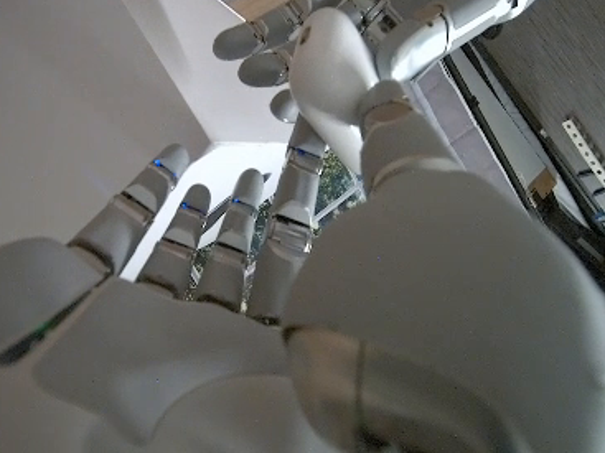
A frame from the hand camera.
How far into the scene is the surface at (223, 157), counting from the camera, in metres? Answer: Roughly 0.21 metres from the viewpoint.
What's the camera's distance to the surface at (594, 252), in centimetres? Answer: The depth is 122 centimetres.
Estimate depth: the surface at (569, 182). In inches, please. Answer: Around 45 inches.
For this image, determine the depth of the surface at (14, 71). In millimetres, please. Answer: Roughly 213 millimetres from the viewpoint.
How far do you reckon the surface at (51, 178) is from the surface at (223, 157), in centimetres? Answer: About 12 centimetres.
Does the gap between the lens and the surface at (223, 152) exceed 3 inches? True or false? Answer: True.
